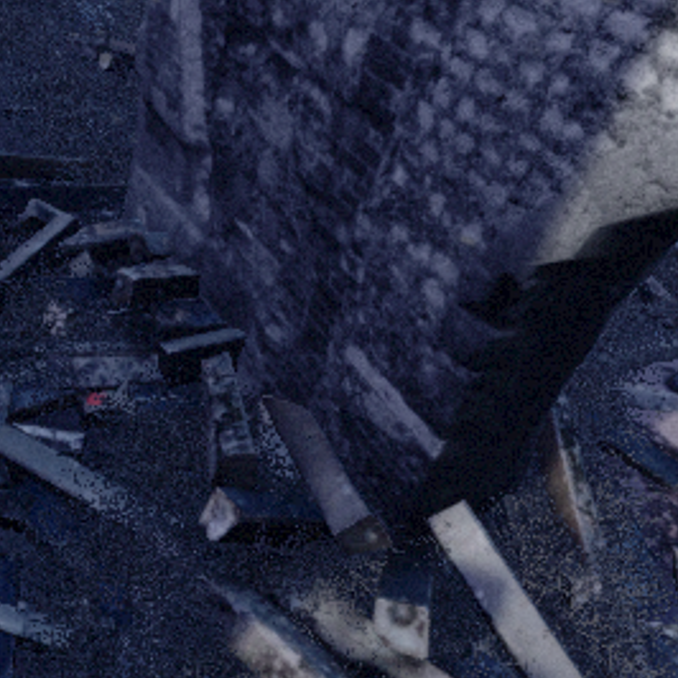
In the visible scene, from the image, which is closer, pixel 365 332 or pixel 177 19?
pixel 365 332

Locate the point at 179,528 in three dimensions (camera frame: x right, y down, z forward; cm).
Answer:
(-78, 91, 383)

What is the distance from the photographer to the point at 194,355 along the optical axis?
4.84 m

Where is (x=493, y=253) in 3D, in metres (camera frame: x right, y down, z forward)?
(0.55, -0.32, 3.28)

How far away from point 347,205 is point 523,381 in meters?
1.13

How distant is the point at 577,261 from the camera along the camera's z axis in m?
3.25

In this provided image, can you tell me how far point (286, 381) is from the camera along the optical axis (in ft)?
15.5

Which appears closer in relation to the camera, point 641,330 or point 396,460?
point 396,460

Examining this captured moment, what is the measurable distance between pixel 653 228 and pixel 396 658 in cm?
199

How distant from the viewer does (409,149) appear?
3544 millimetres

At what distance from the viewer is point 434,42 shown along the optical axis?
3325mm

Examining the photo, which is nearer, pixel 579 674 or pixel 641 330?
pixel 579 674

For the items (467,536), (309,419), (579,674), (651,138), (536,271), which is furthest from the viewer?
(309,419)

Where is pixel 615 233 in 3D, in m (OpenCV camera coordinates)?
(0.90, -0.36, 3.05)

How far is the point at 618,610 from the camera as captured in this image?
14.2 feet

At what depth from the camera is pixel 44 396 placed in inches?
181

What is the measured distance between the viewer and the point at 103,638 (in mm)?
3396

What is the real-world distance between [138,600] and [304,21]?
284 cm

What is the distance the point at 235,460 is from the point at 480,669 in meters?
1.40

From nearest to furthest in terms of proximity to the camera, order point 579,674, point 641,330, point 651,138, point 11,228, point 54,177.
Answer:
point 651,138
point 579,674
point 11,228
point 54,177
point 641,330

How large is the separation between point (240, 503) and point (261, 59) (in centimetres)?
233

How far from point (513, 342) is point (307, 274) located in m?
1.31

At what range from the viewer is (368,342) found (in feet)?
13.2
